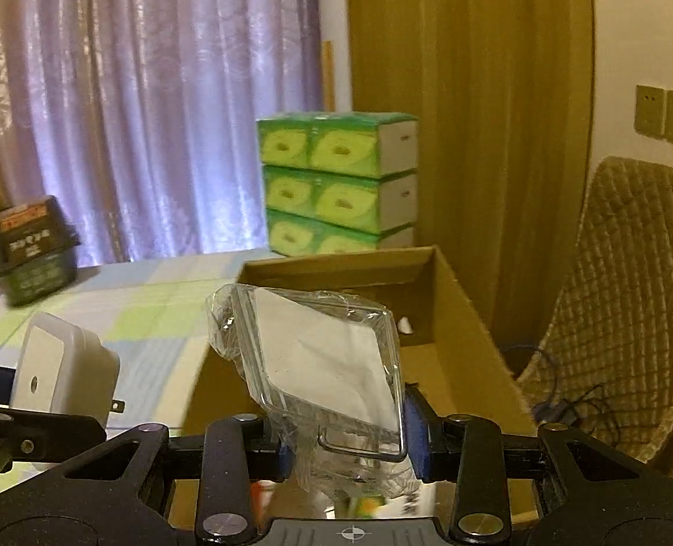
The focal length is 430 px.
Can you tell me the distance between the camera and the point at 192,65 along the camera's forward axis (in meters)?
1.369

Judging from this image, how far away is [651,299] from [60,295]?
1014 mm

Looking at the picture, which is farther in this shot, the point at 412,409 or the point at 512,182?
the point at 512,182

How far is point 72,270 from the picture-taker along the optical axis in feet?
2.412

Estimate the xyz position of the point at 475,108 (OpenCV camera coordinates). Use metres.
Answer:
(0.250, -0.302, 0.729)

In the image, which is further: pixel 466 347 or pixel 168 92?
pixel 168 92

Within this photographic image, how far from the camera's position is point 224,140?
150.2cm

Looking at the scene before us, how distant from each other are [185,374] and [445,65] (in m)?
0.642

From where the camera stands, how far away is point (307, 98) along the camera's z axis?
1.440 meters

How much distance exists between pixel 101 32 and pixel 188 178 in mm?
668

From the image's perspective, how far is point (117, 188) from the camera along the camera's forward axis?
4.888 feet

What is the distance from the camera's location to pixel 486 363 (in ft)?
1.012

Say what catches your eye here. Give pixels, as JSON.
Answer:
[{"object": "clear plastic packet", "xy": [319, 363]}]

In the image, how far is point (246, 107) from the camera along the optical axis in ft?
4.767

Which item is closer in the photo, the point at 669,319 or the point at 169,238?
the point at 669,319

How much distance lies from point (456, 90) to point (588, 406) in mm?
620

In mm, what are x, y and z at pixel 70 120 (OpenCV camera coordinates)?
(-981, -572, 1330)

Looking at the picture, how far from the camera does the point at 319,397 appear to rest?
4.49 inches
